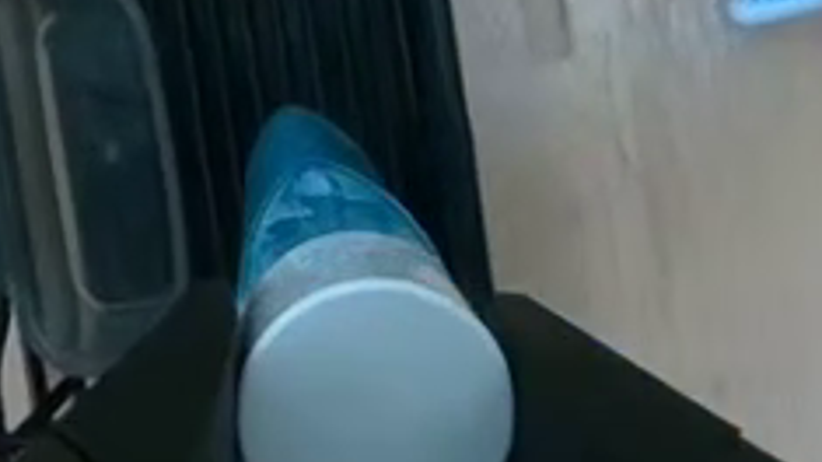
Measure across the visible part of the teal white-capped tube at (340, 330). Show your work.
Real size ≈ 1.8 cm
Edge pixels: (246, 330), (487, 330)
Size in pixels = 487 - 246 = 241 px
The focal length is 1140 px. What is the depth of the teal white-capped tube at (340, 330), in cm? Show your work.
Distance from the camera = focal length × real size / size in pixels = 1140 × 1.8 / 241 = 8.5 cm
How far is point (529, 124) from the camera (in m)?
0.257
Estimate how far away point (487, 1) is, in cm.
25.7
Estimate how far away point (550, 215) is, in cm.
25.8
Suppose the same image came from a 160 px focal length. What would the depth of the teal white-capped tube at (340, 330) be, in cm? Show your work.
Distance from the camera = focal length × real size / size in pixels = 160 × 1.8 / 241 = 1.2 cm
